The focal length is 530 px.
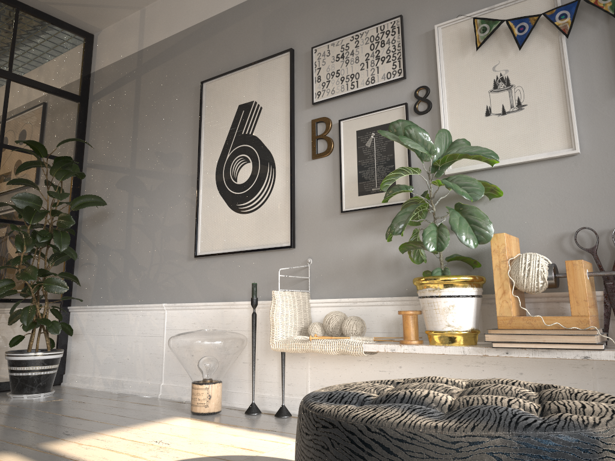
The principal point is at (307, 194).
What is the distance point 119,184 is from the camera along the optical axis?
4.16 meters

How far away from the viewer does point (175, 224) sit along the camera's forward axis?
12.1ft

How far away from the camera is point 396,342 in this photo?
240 centimetres

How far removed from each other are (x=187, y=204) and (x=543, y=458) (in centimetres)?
307

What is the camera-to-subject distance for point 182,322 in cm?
347

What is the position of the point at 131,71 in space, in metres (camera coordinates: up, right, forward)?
(1.00, -1.44, 4.34)

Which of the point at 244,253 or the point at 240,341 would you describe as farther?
the point at 244,253

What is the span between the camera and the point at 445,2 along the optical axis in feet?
8.96

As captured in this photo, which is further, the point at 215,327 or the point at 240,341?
the point at 215,327

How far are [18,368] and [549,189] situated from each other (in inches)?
132

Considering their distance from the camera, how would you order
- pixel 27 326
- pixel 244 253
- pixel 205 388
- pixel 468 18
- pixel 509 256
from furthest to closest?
pixel 27 326 → pixel 244 253 → pixel 205 388 → pixel 468 18 → pixel 509 256

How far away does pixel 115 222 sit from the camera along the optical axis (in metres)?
4.11

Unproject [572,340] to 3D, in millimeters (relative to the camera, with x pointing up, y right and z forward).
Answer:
(-508, 924, 1852)

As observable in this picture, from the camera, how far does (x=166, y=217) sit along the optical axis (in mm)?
3752

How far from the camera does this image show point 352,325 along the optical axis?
8.30ft

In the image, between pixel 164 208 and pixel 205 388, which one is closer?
pixel 205 388

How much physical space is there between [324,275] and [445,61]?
4.18ft

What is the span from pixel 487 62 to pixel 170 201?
2310 mm

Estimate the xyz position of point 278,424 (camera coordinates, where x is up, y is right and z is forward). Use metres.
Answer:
(-1.12, -0.14, 2.58)

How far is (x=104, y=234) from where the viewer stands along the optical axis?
13.7 feet

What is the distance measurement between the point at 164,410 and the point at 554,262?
2.19 meters

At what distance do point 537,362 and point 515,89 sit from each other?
119 centimetres

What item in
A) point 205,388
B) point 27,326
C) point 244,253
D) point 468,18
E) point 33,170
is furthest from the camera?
point 33,170
